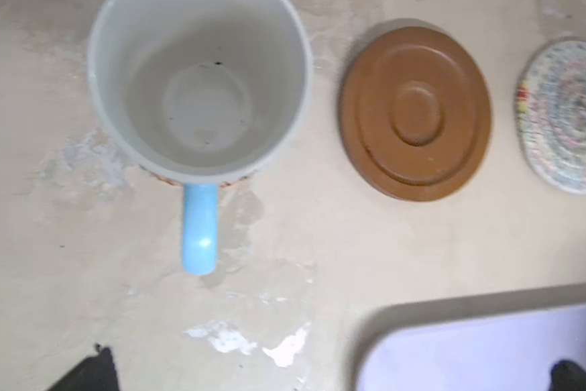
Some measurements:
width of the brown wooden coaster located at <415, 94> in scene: 10.6 cm
